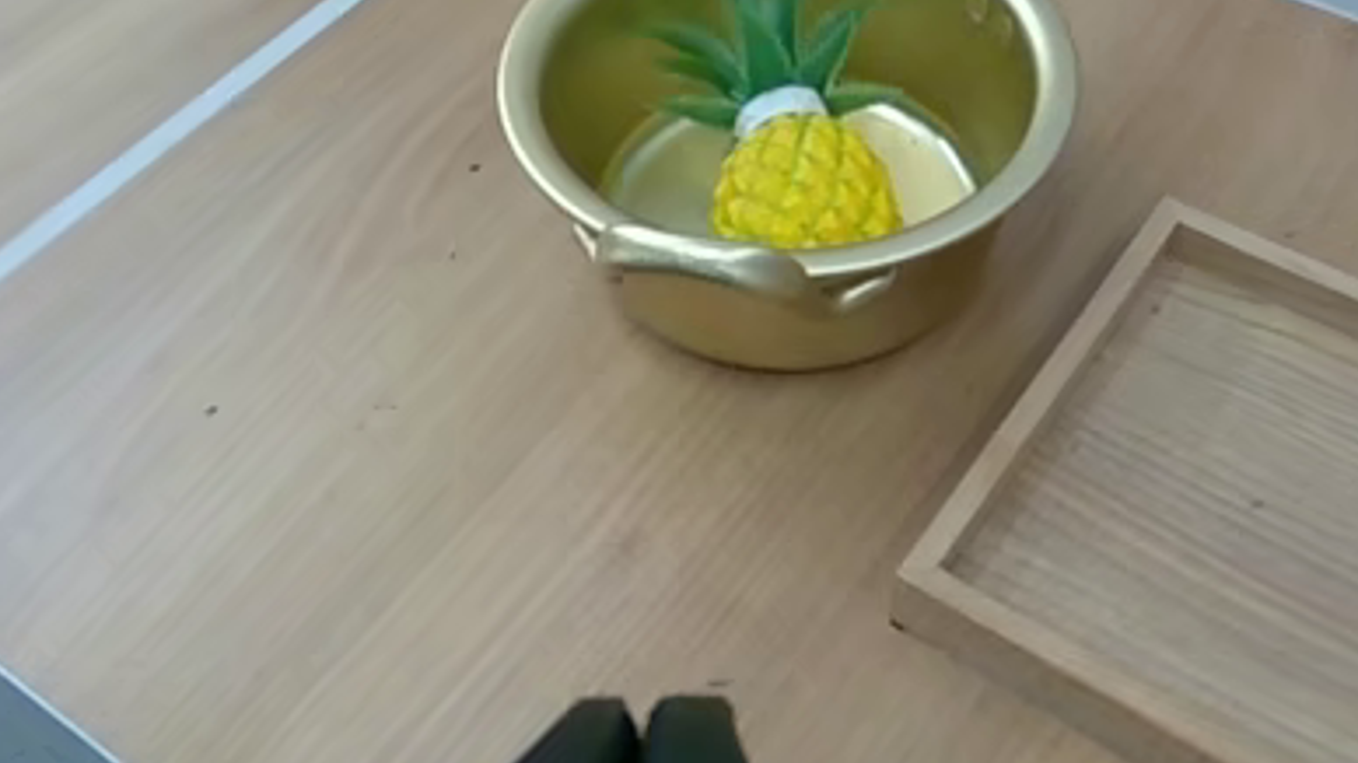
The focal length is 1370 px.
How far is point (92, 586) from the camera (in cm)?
37.2
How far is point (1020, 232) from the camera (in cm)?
44.6
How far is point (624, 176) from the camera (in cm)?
44.9
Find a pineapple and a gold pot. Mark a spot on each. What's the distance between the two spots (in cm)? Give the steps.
Pineapple: pixel (803, 180), depth ≈ 38.0 cm
Gold pot: pixel (967, 33), depth ≈ 43.2 cm
Difference in the image plane ≈ 7.5 cm
Depth difference = 43.2 - 38.0 = 5.2 cm
Total distance = sqrt(difference in the image plane^2 + depth difference^2) = sqrt(7.5^2 + 5.2^2) = 9.1 cm
